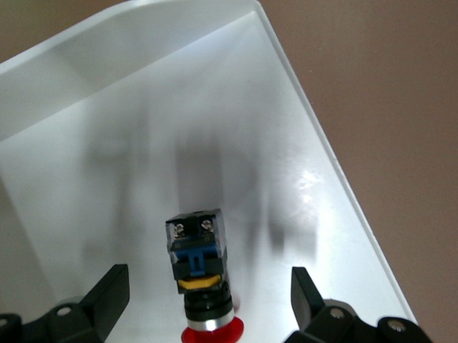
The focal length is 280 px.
> Tell me the distance between the camera and the button seen at (207, 282). In cm, please. A rough figure will do. Say it as you would aloud.
fifteen centimetres
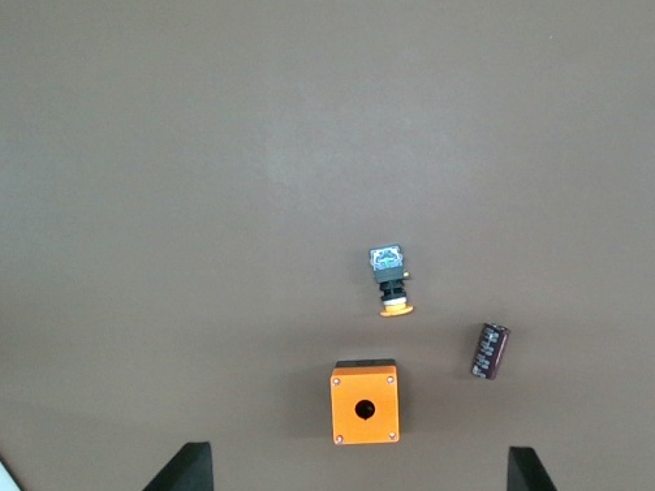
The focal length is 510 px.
> Tell me the distance between the camera and the yellow-capped button seen at (392, 283). In cm, please. A rough figure will do. Say it as you would aloud.
fifty-seven centimetres
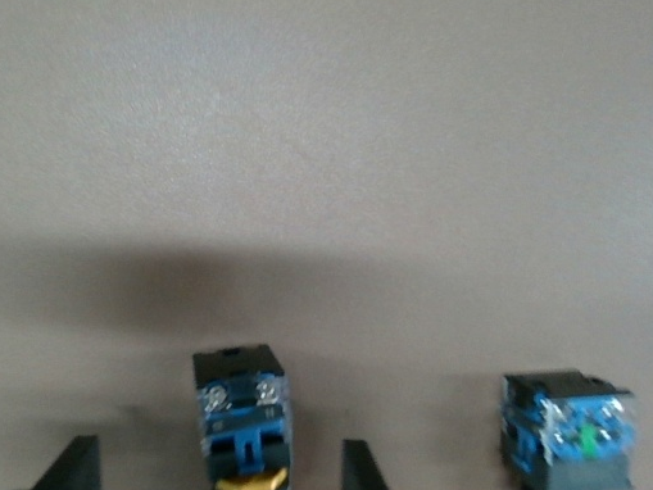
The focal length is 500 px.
> Tell me the distance between the camera and the button seen at (244, 482). In cm, please. A rough figure will do. Say it as you would aloud.
sixteen centimetres
